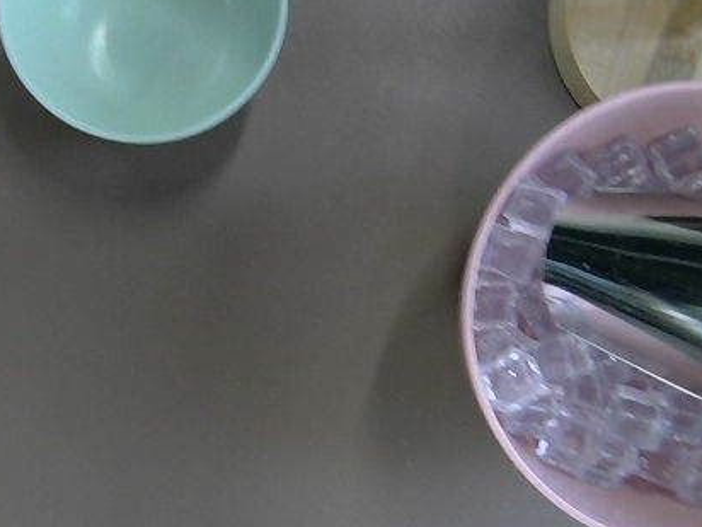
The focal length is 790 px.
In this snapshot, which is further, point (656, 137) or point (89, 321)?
point (89, 321)

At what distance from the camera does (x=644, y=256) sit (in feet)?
1.131

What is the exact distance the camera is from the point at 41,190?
40.4cm

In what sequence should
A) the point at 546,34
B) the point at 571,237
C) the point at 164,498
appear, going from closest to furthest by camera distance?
the point at 571,237 → the point at 164,498 → the point at 546,34

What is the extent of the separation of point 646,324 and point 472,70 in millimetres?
167

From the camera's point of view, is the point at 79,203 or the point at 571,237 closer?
the point at 571,237

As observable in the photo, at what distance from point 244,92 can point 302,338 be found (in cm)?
12.8

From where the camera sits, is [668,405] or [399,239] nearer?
[668,405]

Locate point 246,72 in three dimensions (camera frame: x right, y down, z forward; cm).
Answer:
(-5.2, -9.5, 39.2)

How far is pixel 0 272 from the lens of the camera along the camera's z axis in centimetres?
39.8

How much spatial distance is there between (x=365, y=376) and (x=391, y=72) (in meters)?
0.162

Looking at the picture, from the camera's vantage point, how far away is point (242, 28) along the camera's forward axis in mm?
400

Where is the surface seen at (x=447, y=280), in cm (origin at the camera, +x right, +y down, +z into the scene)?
(5.1, 0.9, 42.2)

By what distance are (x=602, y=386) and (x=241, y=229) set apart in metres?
0.193

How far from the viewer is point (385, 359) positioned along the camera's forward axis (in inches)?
16.35

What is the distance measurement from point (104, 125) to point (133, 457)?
16.9cm

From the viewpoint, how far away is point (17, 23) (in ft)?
1.177

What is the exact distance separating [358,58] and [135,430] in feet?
0.751

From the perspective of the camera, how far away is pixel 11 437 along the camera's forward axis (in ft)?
1.283

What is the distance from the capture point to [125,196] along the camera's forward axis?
0.408 m

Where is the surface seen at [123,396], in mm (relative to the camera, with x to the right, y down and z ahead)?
(-118, 69, 399)

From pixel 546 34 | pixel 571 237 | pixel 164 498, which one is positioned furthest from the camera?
pixel 546 34

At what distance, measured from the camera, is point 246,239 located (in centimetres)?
41.3
